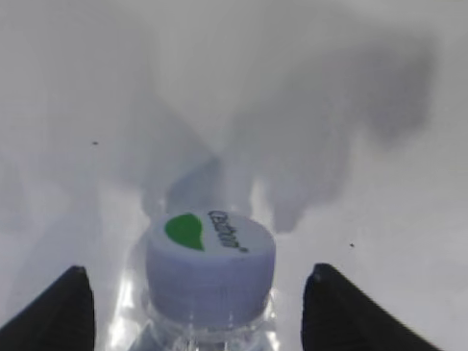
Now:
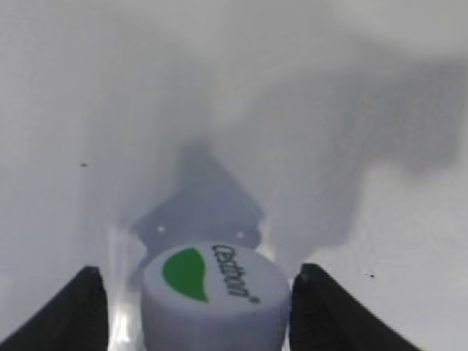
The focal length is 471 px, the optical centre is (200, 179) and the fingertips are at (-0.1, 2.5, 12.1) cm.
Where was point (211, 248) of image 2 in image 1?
[207, 214]
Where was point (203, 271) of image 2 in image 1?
[200, 229]
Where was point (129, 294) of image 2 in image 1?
[133, 263]
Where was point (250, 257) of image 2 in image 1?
[241, 220]
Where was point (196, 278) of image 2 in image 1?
[194, 234]
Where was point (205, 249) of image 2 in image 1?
[201, 214]
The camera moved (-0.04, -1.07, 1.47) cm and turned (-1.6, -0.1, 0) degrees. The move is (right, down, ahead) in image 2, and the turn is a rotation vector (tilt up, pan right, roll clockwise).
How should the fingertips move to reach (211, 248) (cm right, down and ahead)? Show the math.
Match in image 1: (207, 214)
Lens distortion: small
With the camera's turn undone = (207, 214) rotated by (1.6, 0.1, 0) degrees = (208, 201)
Disparity in y = 201 - 248 = -47 px
Pixels from centre = 201 - 179 = 22 px
Depth = (focal length * move down - pixels from centre * move ahead) / disparity = (471 * (-1.07) - 22 * 1.47) / (-47) = (-503.97 - 32.34) / (-47) = -536.31 / (-47) = 11.4 cm
Right of the camera = (x - centre x) * depth / focal length = (211 - 200) * 11.4 / 471 = 0.3 cm
Down from the camera = (y - centre y) * depth / focal length = (248 - 179) * 11.4 / 471 = 1.7 cm
Offset = (right, down, depth) - fingertips = (0.3, 1.7, 11.4) - (-0.1, 2.5, 12.1) = (0.4, -0.8, -0.7) cm
If I closed now, would that point be between the fingertips? maybe
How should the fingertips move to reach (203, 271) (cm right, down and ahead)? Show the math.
Match in image 1: (200, 229)
Lens distortion: small
With the camera's turn undone = (200, 229) rotated by (1.6, 0.1, 0) degrees = (201, 216)
Disparity in y = 216 - 271 = -55 px
Pixels from centre = 216 - 179 = 37 px
Depth = (focal length * move down - pixels from centre * move ahead) / disparity = (471 * (-1.07) - 37 * 1.47) / (-55) = (-503.97 - 54.39) / (-55) = -558.36 / (-55) = 10.2 cm
Right of the camera = (x - centre x) * depth / focal length = (203 - 200) * 10.2 / 471 = 0.1 cm
Down from the camera = (y - centre y) * depth / focal length = (271 - 179) * 10.2 / 471 = 2.0 cm
Offset = (right, down, depth) - fingertips = (0.1, 2.0, 10.2) - (-0.1, 2.5, 12.1) = (0.2, -0.5, -1.9) cm
If I closed now, would that point be between the fingertips? maybe
